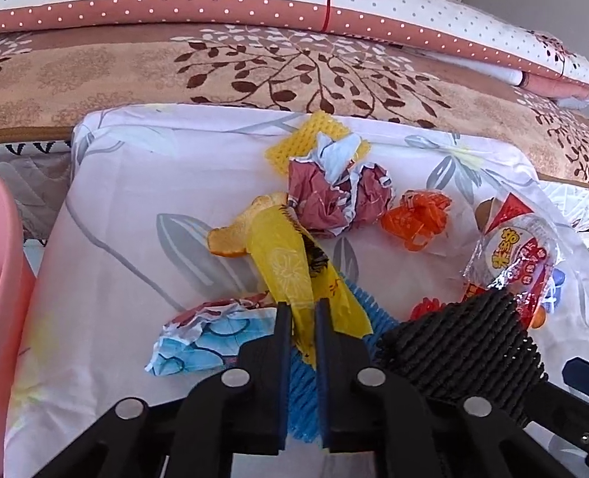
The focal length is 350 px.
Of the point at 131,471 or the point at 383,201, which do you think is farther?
the point at 383,201

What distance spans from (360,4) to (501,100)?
30.4 cm

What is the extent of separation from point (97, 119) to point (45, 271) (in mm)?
159

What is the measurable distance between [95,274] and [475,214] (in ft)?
0.971

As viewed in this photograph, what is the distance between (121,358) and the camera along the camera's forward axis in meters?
0.149

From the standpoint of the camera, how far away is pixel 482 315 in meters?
0.159

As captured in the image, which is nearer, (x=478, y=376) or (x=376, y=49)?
(x=478, y=376)

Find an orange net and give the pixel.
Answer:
[419, 217]

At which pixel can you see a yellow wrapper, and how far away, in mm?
[295, 267], 145 mm

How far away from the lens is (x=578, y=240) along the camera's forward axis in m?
0.291

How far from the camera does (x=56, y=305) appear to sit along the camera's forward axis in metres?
0.153

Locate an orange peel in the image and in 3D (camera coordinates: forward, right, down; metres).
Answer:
(234,239), at (0.194, -0.034, 0.001)

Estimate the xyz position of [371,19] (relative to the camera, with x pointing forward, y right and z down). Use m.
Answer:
(0.464, 0.123, -0.352)

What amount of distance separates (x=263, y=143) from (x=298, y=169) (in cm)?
7.4

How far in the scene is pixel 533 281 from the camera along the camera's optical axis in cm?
18.3

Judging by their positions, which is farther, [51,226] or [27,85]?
[51,226]

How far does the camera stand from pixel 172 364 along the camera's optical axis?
14.0 cm

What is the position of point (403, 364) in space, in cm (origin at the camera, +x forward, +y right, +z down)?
(13.7, 4.6, 5.4)

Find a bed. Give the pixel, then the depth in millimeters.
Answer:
(189, 66), 343 millimeters

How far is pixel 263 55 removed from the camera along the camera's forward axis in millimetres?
389

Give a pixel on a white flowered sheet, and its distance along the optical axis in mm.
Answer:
(122, 211), 209 mm

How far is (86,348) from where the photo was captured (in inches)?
5.71
